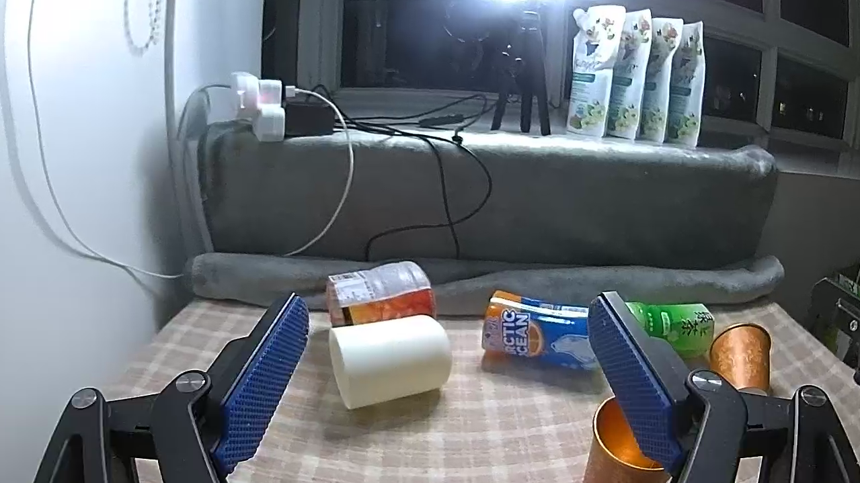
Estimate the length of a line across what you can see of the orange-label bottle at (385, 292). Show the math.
True size ~ 10.2 cm
Edges: (327, 298), (432, 288)
Apparent size = sqrt((432 - 327)**2 + (298 - 288)**2) = 105 px
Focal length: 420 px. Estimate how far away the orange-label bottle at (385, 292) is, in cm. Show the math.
Distance = focal length * true size / apparent size = 420 * 10.2 / 105 = 40.8 cm
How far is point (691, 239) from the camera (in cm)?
50.6
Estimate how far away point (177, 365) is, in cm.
32.2
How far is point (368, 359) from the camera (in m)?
0.301
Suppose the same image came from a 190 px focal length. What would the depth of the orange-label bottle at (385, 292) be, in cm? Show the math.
Distance = focal length * true size / apparent size = 190 * 10.2 / 105 = 18.5 cm
